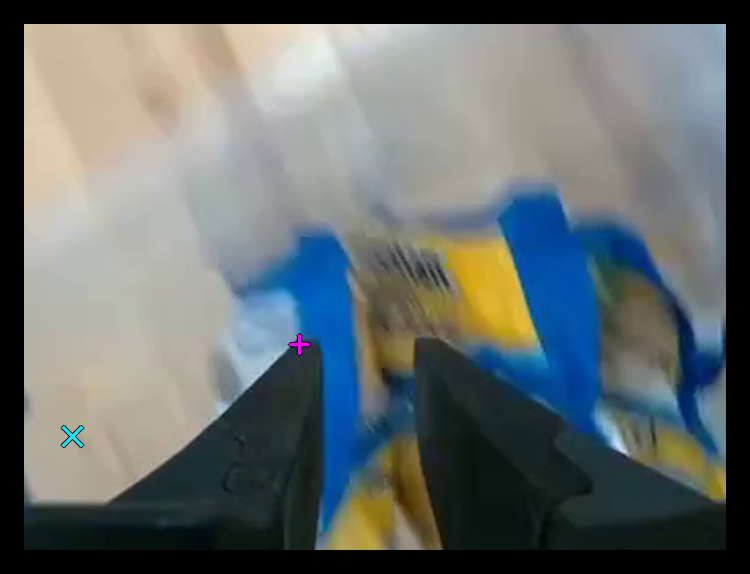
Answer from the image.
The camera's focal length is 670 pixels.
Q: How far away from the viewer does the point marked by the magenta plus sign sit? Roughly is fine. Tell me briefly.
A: 103 mm, roughly.
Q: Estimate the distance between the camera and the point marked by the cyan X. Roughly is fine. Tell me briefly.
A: Estimated at 316 mm.
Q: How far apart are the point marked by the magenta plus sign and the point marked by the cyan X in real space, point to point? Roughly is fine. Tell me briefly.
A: Roughly 261 mm.
